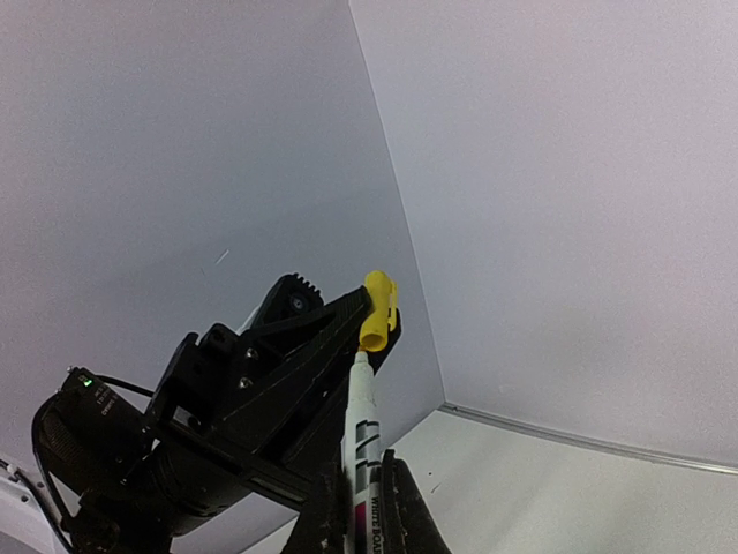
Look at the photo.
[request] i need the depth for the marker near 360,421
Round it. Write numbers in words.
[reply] Eleven centimetres
